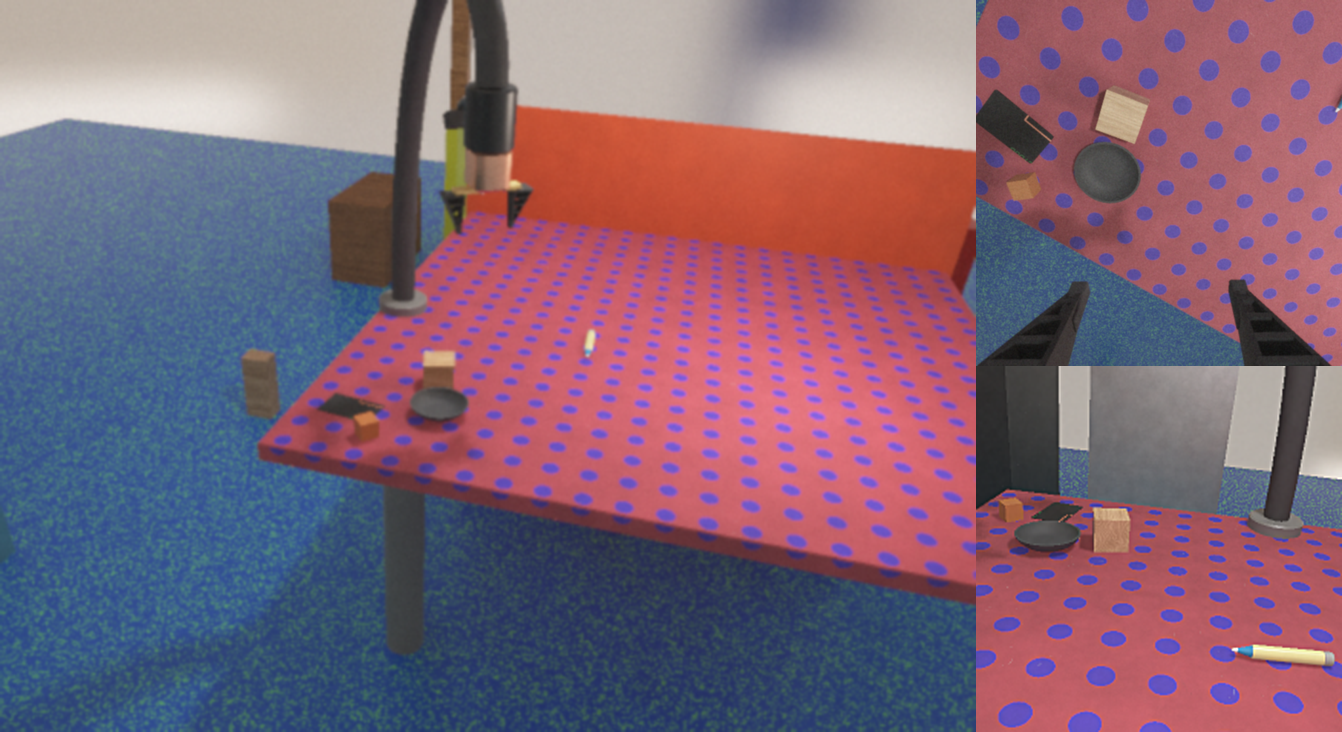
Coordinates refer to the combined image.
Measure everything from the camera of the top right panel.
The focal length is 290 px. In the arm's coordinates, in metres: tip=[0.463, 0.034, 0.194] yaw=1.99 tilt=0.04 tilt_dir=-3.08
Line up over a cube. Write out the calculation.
Cube: at (1122, 113)
Going straight down, the gripper lands at: (1165, 141)
Error right in the picture ≈ -0.046 m
Error up in the picture ≈ 0.046 m
Picture right, in the arm's axes = (cos(yaw), sin(yaw)) = (cos(1.99), sin(1.99)) = (-0.407, 0.913)
Picture up, in the arm's axes = (-sin(yaw), cos(yaw)) = (-0.913, -0.407)
Move = error right · picture right + error up · picture up = -0.046 · (-0.407, 0.913) + 0.046 · (-0.913, -0.407) = (-0.023, -0.061) m
New position = tip + move = (0.463, 0.034) + (-0.023, -0.061) = (0.440, -0.027) m
Distance to move = √((-0.023)² + (-0.061)²) = 0.065 m
Already lined up (within 0.02 m)? 0.065 ≥ 0.02, so no
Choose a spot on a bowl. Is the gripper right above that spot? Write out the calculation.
Bowl: at (1107, 172)
Going straight down, the gripper lands at: (1165, 141)
Error right in the picture ≈ -0.081 m
Error up in the picture ≈ -0.041 m
Picture right, in the arm's axes = (cos(yaw), sin(yaw)) = (cos(1.99), sin(1.99)) = (-0.407, 0.913)
Picture up, in the arm's axes = (-sin(yaw), cos(yaw)) = (-0.913, -0.407)
Move = error right · picture right + error up · picture up = -0.081 · (-0.407, 0.913) + (-0.041) · (-0.913, -0.407) = (0.070, -0.057) m
New position = tip + move = (0.463, 0.034) + (0.070, -0.057) = (0.533, -0.023) m
Distance to move = √(0.070² + (-0.057)²) = 0.090 m
Lined up (within 0.02 m)? 0.090 ≥ 0.02, so no
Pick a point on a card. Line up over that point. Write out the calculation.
Card: at (1012, 126)
Going straight down, the gripper lands at: (1165, 141)
Error right in the picture ≈ -0.195 m
Error up in the picture ≈ 0.024 m
Picture right, in the arm's axes = (cos(yaw), sin(yaw)) = (cos(1.99), sin(1.99)) = (-0.407, 0.913)
Picture up, in the arm's axes = (-sin(yaw), cos(yaw)) = (-0.913, -0.407)
Move = error right · picture right + error up · picture up = -0.195 · (-0.407, 0.913) + 0.024 · (-0.913, -0.407) = (0.057, -0.188) m
New position = tip + move = (0.463, 0.034) + (0.057, -0.188) = (0.520, -0.154) m
Distance to move = √(0.057² + (-0.188)²) = 0.196 m
Already lined up (within 0.02 m)? 0.196 ≥ 0.02, so no
